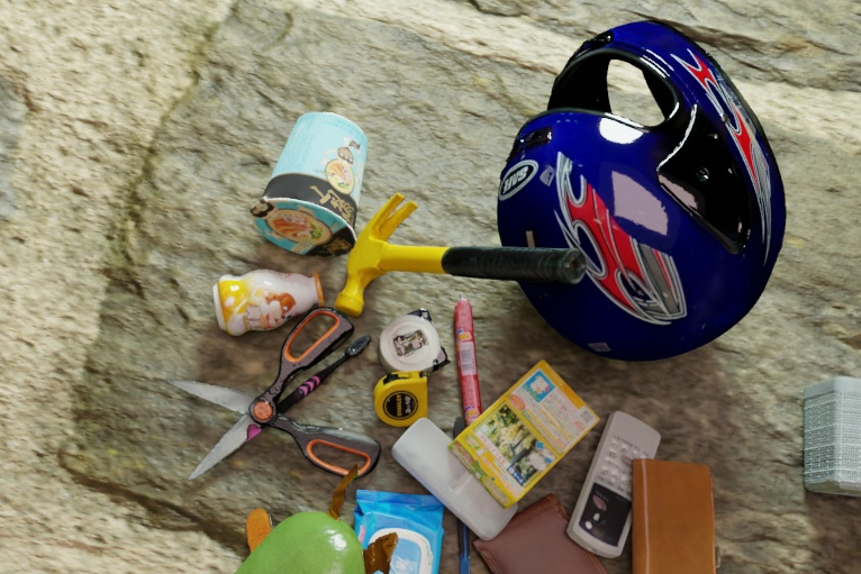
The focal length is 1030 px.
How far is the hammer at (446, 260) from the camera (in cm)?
97.5
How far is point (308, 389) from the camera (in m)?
1.05
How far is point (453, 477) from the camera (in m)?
1.02
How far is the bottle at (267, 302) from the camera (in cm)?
104.5
